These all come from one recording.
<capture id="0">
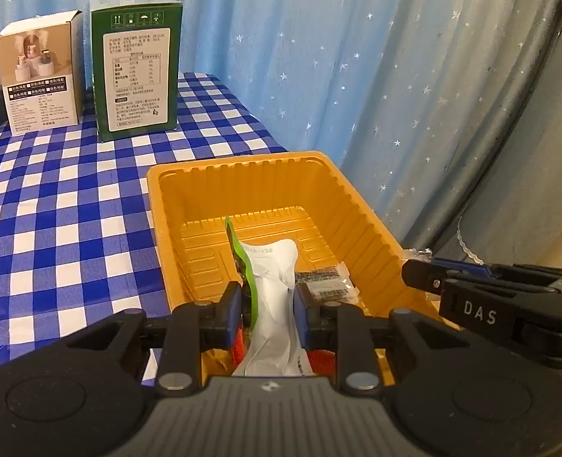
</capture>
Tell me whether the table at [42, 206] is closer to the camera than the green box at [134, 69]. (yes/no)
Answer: Yes
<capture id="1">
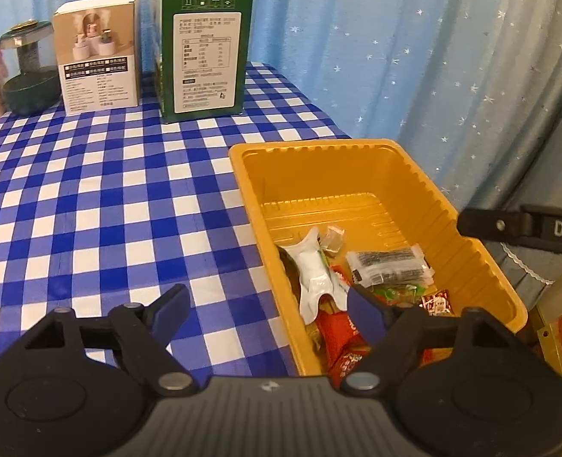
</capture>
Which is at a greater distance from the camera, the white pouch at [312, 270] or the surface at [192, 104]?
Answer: The surface at [192, 104]
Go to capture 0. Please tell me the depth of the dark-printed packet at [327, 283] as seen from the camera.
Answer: About 30.0 centimeters
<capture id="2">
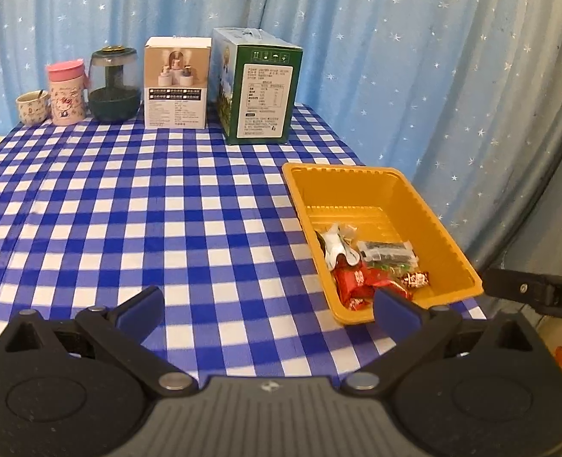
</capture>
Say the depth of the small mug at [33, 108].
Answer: About 53.1 centimeters
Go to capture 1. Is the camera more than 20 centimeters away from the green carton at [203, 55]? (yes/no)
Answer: Yes
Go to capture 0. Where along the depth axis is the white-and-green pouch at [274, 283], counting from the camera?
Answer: About 15.0 centimeters
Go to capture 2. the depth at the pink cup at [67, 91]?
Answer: About 53.9 centimeters
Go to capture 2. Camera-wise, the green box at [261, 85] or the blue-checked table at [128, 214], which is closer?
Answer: The blue-checked table
